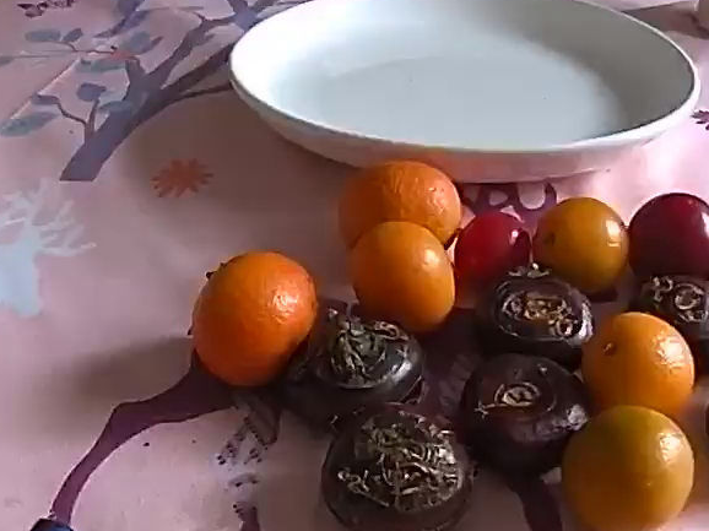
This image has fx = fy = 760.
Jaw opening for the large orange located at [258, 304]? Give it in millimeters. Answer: 36 millimeters
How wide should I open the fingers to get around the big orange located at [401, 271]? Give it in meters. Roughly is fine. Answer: 0.04 meters
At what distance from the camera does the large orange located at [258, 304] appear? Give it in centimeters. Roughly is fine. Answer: 23 centimeters
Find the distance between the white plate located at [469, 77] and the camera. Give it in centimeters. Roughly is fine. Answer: 43 centimeters
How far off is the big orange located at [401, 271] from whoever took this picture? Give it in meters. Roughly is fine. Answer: 0.25 meters
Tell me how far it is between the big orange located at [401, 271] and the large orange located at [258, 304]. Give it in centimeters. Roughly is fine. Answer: 5 centimeters
